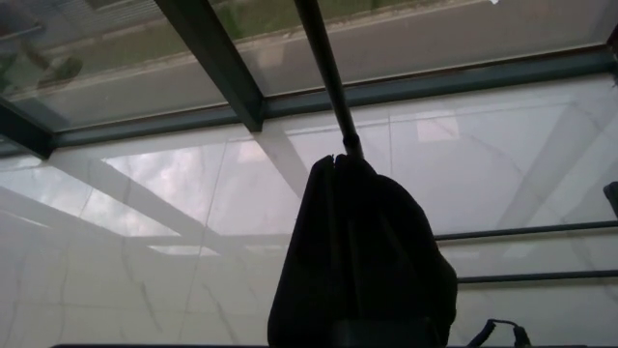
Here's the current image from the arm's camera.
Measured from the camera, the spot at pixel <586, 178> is 1.06m away.
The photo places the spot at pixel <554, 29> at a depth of 1.15m.
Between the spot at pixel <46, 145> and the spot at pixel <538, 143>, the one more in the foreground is the spot at pixel <538, 143>.
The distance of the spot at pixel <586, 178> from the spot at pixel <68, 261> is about 2.18m.
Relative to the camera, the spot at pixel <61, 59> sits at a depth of 1.41m.
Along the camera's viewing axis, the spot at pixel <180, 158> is 1.61m out.
